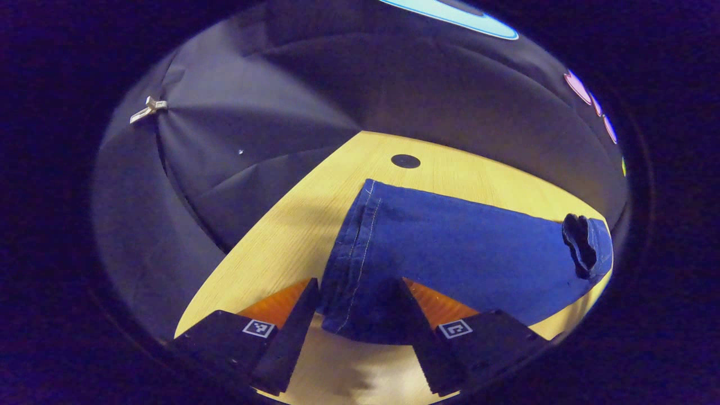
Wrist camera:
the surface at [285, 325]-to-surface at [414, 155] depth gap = 28cm
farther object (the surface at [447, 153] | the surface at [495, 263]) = the surface at [447, 153]
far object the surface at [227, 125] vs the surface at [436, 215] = the surface at [227, 125]
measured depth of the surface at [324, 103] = 35cm
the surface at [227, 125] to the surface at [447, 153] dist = 51cm
